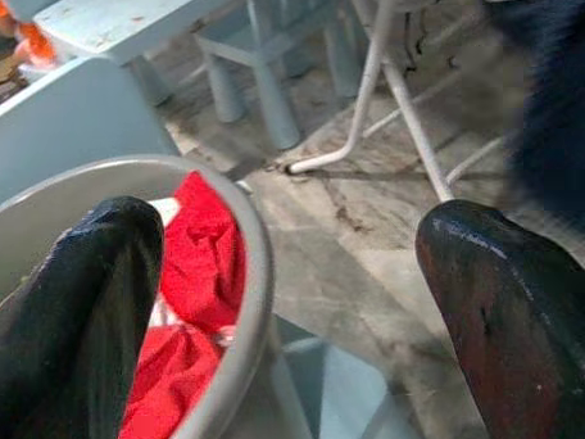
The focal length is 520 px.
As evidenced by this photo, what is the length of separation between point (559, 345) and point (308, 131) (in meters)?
1.398

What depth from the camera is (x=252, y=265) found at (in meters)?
0.336

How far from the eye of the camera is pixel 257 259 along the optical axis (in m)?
0.339

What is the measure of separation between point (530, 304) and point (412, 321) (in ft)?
3.114

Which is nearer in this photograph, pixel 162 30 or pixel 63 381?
pixel 63 381

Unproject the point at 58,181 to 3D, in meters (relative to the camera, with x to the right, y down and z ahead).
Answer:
(-0.221, -0.035, 0.471)

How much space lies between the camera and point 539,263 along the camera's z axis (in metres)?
0.072

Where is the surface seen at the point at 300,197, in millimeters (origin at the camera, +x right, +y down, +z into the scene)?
(18, -55, 1274)

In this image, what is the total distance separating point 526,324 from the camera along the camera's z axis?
2.76 inches

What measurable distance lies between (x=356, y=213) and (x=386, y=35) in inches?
17.88

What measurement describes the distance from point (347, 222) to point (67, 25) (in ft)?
2.693

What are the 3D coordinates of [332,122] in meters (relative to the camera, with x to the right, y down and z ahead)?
(0.110, -0.270, 1.437)

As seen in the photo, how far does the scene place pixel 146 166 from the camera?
45.6 centimetres

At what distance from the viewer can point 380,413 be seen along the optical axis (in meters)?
0.591

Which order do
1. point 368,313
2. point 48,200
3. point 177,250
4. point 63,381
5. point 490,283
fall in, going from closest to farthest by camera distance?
1. point 63,381
2. point 490,283
3. point 177,250
4. point 48,200
5. point 368,313

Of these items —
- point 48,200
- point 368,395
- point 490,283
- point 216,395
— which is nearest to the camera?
point 490,283

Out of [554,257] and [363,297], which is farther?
[363,297]

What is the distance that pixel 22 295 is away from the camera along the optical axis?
0.064 metres

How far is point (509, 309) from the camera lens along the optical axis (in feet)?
0.242

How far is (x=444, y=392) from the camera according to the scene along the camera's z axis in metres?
0.885

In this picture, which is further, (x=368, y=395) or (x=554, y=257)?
(x=368, y=395)

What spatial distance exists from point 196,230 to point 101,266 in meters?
0.329

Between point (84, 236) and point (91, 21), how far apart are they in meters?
1.270
